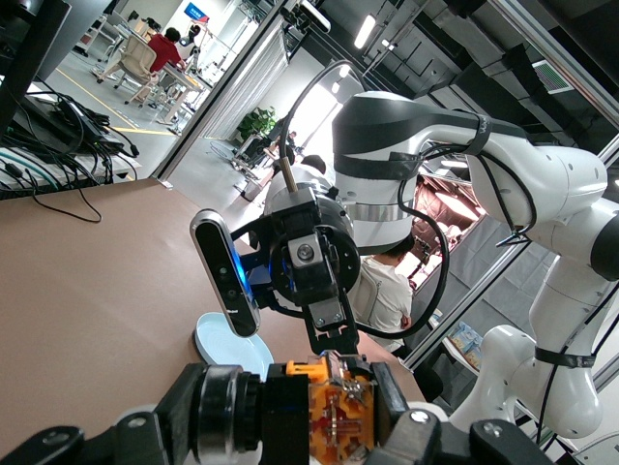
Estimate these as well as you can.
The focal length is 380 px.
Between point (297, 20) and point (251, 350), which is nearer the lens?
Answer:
Pretty sure it's point (251, 350).
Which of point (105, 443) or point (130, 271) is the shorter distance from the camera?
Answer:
Point (105, 443) sits closer.
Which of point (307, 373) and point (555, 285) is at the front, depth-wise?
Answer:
Pretty sure it's point (307, 373).
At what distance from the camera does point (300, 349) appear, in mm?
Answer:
Approximately 989 mm.
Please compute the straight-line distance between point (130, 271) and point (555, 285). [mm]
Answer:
Close to 788 mm.
